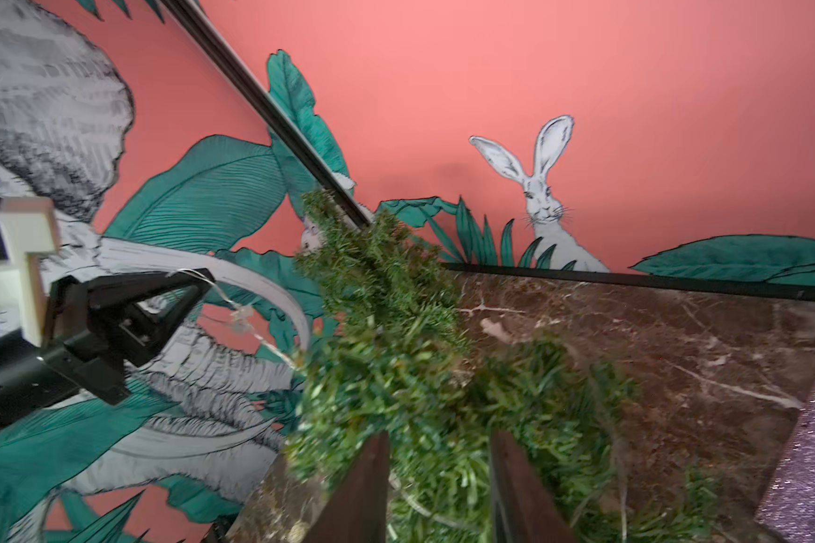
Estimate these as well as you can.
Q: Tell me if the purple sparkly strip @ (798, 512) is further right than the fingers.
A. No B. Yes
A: B. Yes
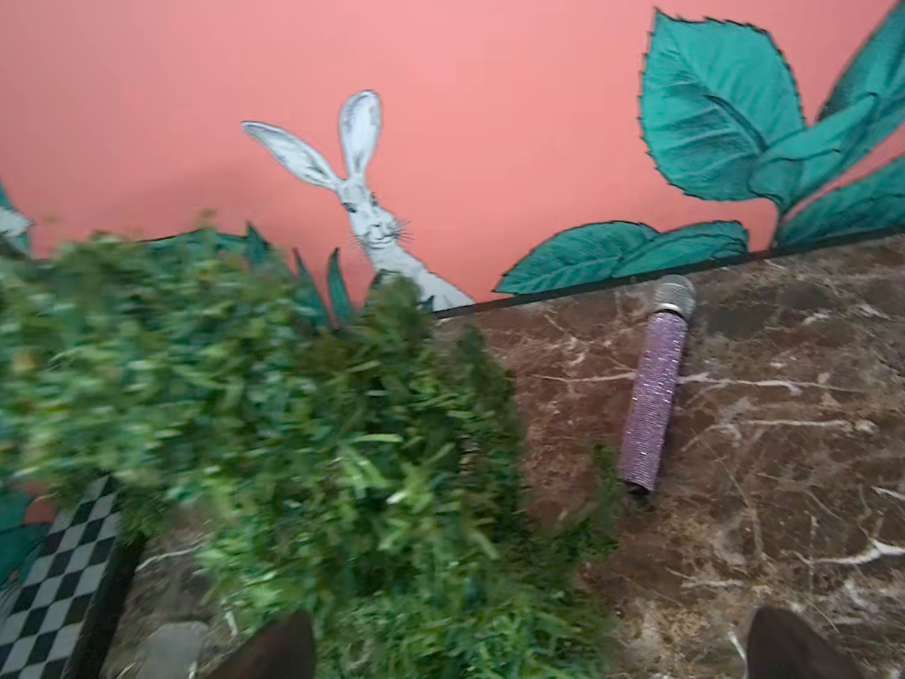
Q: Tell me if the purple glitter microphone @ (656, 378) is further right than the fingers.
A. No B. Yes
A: B. Yes
